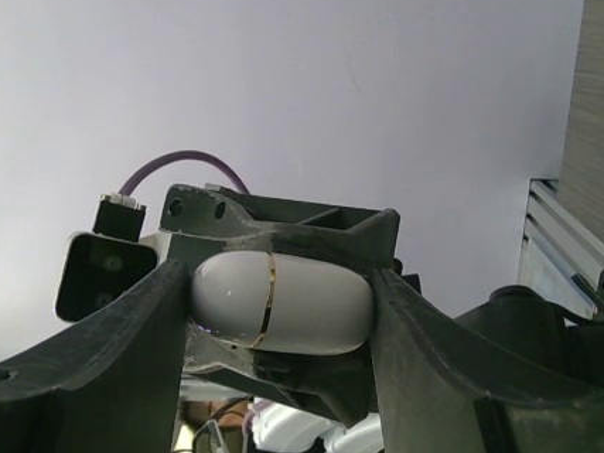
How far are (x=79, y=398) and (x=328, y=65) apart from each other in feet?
1.951

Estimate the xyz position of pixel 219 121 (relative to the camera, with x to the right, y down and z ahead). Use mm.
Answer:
(-98, -125, 654)

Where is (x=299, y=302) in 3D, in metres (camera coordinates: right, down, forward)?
(-0.001, 0.018, 0.133)

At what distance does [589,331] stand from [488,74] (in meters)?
0.343

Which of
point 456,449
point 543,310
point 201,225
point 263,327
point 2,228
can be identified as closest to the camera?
point 456,449

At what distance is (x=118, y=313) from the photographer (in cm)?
10.5

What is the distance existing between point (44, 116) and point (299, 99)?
0.308m

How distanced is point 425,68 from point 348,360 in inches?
20.53

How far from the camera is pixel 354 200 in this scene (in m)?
0.690

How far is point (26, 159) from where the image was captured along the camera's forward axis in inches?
26.70

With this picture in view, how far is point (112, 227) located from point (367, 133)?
443 mm

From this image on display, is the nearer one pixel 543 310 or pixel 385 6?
pixel 543 310

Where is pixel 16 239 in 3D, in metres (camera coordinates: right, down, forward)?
(-0.380, 0.018, 0.723)

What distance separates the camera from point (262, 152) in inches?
26.33

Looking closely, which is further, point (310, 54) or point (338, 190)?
point (338, 190)

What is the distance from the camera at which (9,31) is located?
0.617 meters

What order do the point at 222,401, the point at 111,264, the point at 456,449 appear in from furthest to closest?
the point at 222,401
the point at 111,264
the point at 456,449

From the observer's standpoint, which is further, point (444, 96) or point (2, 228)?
point (2, 228)

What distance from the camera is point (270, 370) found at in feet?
0.500

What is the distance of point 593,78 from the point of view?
1.661ft

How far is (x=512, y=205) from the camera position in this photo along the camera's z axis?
684mm

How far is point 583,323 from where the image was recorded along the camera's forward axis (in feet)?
1.404

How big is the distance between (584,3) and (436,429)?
55.6 cm
